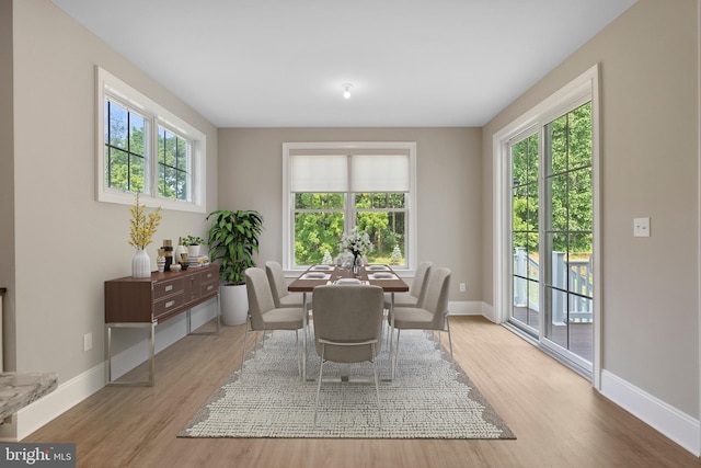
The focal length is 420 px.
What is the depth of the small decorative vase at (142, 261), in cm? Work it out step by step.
Edge pixels: (140, 248), (141, 278)
Physical span ≈ 24.7 cm
Span in pixels = sqrt((141 - 140)^2 + (278 - 248)^2) = 30 px
Distance = focal length * physical span / span in pixels = 420 * 24.7 / 30 = 345.8 cm
